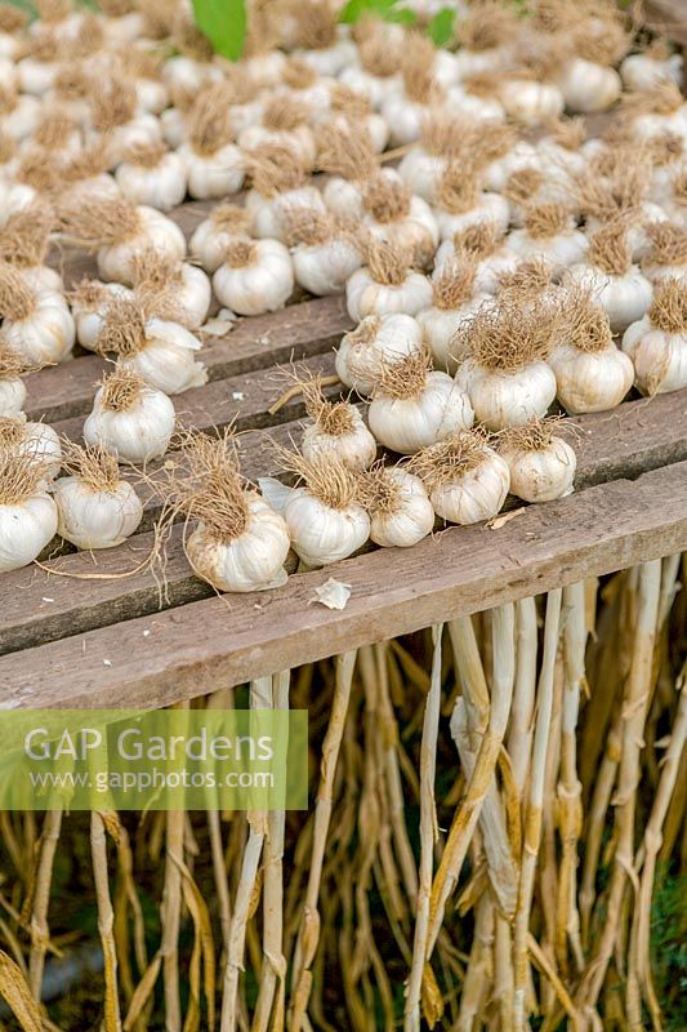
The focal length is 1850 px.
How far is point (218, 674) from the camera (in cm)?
98.3
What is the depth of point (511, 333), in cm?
106.2
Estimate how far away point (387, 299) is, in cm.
118.5
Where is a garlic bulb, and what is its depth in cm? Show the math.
Location: (508, 360)
Opposite edges: (499, 428), (516, 292)
Size in the image = sqrt((516 - 499)^2 + (428 - 292)^2) = 137 px
True size: about 8.0 cm
Distance from the camera = focal length * true size / size in the image = 1850 * 8.0 / 137 = 108.0 cm
